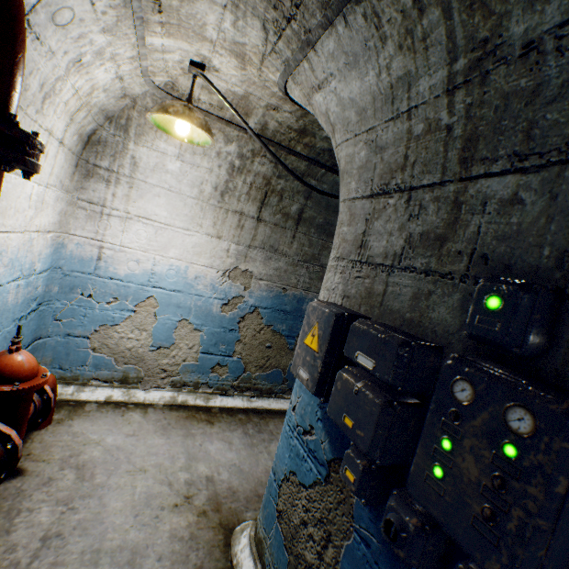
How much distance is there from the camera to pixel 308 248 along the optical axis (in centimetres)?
368

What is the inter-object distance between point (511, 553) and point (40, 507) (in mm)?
2471

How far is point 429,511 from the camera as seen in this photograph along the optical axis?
706 millimetres

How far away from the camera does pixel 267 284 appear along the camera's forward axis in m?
3.56

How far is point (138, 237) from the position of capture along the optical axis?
9.73ft

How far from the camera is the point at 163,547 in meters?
1.78

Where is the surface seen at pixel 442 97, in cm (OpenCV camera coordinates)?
(57, -67, 106)

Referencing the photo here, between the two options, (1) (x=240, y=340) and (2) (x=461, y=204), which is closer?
(2) (x=461, y=204)

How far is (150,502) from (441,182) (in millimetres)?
2609

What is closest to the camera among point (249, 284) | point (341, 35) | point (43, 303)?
point (341, 35)

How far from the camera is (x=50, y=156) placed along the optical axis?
2.03 meters

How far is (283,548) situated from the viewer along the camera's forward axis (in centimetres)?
150

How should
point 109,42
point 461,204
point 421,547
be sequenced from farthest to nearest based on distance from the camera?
1. point 109,42
2. point 461,204
3. point 421,547

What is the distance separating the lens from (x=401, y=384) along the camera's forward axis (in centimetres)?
90

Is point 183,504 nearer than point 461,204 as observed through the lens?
No

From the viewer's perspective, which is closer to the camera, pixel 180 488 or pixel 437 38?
pixel 437 38

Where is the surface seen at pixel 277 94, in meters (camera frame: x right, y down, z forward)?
(-0.05, -1.40, 2.18)

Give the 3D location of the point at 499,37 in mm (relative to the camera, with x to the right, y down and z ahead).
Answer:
(635, -729, 864)

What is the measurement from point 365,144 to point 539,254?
0.98m

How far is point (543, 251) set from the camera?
29.7 inches

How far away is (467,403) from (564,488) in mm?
197

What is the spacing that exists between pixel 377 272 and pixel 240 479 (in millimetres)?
2205

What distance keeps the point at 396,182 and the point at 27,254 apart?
242 cm
